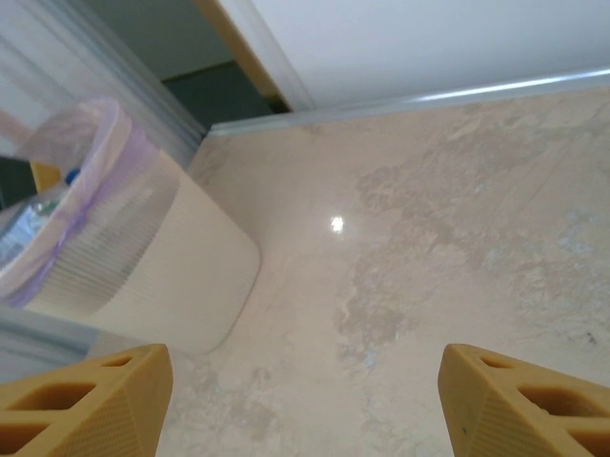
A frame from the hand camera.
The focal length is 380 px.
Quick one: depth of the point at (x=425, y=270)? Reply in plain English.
The camera is 18.1 in from the point at (x=425, y=270).
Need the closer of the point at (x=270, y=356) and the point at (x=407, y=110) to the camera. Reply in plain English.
The point at (x=270, y=356) is closest.
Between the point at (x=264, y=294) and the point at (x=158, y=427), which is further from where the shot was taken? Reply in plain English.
That's the point at (x=264, y=294).
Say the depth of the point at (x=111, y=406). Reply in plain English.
Somewhere near 2.7 in.
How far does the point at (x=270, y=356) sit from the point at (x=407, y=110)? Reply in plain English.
It's about 17.3 in.
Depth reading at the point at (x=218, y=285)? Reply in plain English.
I'd estimate 20.3 in.
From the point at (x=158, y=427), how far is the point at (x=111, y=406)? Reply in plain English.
~1.0 in
